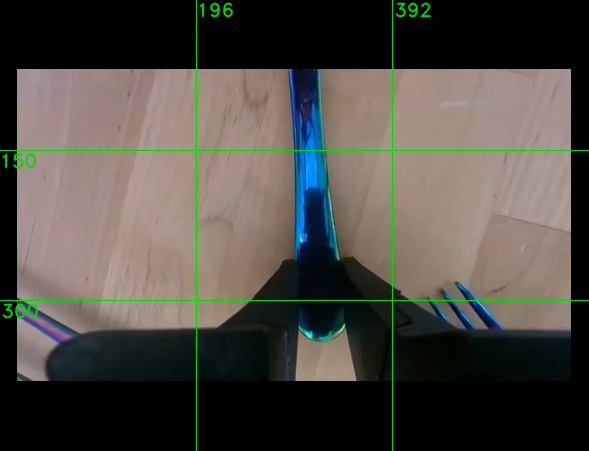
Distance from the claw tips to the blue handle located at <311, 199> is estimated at 3.2 cm.
